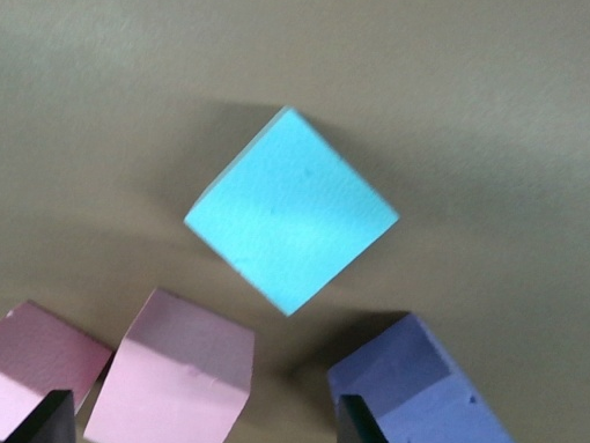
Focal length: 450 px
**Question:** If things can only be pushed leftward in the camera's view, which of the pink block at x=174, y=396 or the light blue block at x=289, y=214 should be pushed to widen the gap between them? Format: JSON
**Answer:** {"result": "the pink block"}

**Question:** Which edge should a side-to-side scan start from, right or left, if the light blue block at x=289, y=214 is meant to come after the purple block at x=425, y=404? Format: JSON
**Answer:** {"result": "right"}

